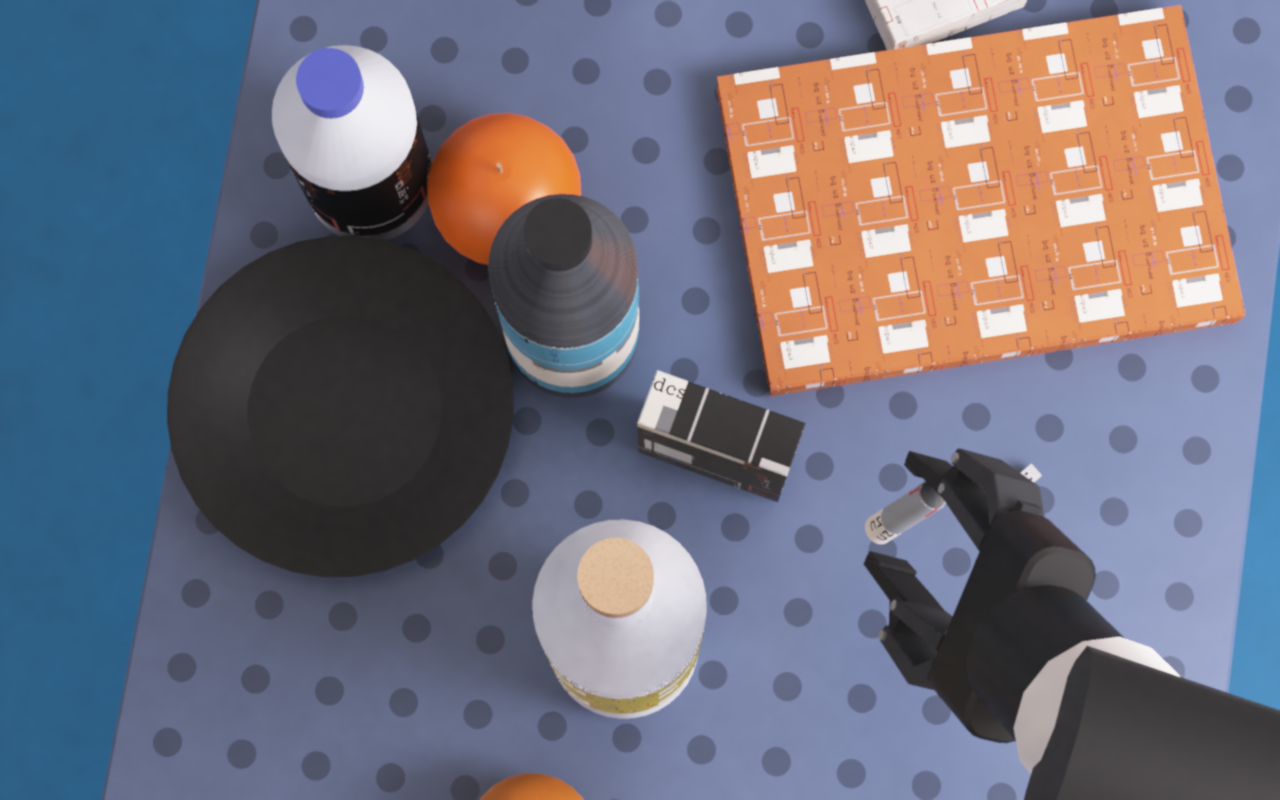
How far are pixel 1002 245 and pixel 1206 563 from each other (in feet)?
0.63

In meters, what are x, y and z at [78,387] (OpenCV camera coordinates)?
(-0.446, -0.010, 1.998)

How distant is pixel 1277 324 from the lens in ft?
6.57

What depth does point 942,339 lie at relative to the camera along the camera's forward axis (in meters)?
1.29

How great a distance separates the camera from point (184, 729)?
1273mm

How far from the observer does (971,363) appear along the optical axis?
4.273 ft

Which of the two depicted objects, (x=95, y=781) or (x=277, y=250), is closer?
(x=277, y=250)

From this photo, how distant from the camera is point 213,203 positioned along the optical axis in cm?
202.5

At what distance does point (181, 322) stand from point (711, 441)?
0.90 meters

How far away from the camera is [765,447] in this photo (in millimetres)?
1208

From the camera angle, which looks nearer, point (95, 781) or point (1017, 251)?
point (1017, 251)

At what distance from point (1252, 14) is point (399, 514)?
0.52 metres

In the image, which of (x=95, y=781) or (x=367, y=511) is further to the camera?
(x=95, y=781)

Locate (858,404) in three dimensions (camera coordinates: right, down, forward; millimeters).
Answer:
(113, 2, 1302)

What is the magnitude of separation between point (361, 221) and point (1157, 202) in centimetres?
41.0

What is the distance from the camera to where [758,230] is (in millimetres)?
1301

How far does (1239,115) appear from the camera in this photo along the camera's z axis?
1.33 m

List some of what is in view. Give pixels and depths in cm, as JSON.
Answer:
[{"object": "bottle", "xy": [620, 617], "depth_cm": 99.6}, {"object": "battery", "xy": [903, 513], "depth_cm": 115.1}]
